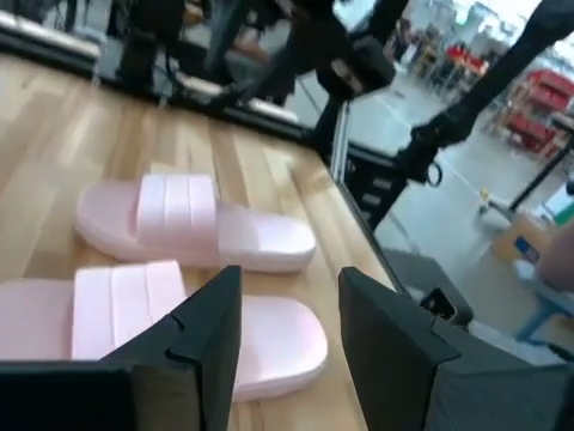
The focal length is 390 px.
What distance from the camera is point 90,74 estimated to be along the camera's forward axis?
0.605 meters

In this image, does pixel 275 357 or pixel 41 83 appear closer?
pixel 275 357

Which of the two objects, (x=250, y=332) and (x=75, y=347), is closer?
(x=75, y=347)

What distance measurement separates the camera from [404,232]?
295.9 cm

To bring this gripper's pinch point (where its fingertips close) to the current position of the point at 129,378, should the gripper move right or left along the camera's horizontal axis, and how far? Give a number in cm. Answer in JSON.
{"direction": "left", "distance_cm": 1.8}

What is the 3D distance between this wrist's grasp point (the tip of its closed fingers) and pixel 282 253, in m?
0.299

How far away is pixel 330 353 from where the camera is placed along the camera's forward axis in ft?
1.212

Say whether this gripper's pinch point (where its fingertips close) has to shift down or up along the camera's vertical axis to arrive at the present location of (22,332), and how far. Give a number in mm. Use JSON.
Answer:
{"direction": "down", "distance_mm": 54}

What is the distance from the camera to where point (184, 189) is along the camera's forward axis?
0.373 metres

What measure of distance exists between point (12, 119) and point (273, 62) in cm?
36.6

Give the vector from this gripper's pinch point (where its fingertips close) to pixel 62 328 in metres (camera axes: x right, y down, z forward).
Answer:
(-0.150, 0.054, 0.133)

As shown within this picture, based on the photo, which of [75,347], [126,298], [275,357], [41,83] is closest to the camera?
[75,347]

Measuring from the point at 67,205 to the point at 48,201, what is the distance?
1.7 centimetres

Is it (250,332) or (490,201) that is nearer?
(250,332)

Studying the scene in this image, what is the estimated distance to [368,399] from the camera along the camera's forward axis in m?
0.084

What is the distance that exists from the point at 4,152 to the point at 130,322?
28.5 cm

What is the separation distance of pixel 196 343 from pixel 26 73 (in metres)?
0.643

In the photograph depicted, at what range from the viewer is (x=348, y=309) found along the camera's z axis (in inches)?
3.73

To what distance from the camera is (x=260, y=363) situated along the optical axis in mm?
288

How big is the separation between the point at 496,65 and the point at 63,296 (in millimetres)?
803

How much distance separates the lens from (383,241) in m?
2.704

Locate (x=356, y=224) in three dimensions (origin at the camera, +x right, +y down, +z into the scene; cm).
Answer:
(10.7, 1.4, 61.2)

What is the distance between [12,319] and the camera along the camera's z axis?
0.773 ft

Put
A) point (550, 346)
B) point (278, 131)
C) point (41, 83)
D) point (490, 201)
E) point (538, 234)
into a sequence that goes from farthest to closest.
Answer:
point (490, 201) → point (538, 234) → point (550, 346) → point (278, 131) → point (41, 83)

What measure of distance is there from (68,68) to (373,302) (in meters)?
0.679

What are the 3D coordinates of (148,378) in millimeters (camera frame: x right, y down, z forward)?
(-15, 18, 41)

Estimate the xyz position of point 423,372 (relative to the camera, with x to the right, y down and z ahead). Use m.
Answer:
(0.021, 0.025, 0.062)
